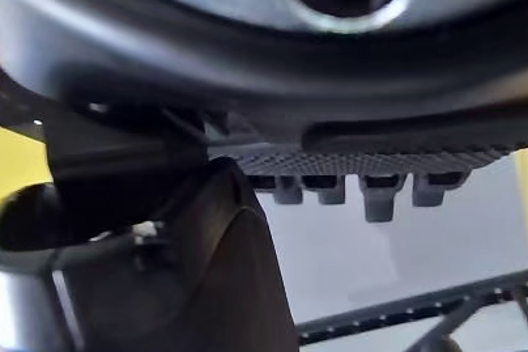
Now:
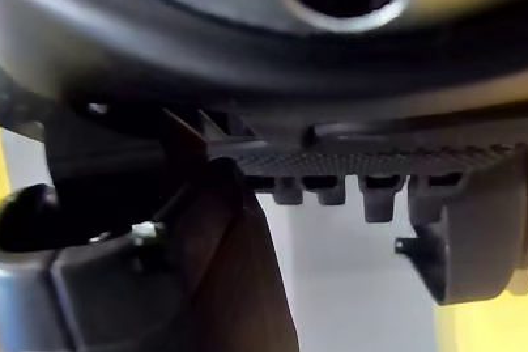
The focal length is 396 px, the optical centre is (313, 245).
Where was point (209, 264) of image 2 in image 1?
on the gripper
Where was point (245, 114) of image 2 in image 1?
on the gripper
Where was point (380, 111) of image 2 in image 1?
on the gripper
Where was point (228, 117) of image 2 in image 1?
on the gripper
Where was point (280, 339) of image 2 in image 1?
on the gripper
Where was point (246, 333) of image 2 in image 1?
on the gripper
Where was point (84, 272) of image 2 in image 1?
on the gripper
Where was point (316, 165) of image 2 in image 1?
on the gripper
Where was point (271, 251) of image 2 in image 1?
on the gripper
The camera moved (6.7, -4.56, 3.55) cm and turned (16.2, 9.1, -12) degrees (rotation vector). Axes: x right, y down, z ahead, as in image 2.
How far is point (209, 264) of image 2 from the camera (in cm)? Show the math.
Same point in image 1: it moves with the camera, so can't triangulate
Estimated depth ≈ 6.0 cm
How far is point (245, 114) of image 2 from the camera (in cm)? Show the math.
Same point in image 1: it moves with the camera, so can't triangulate
Estimated depth ≈ 6.3 cm
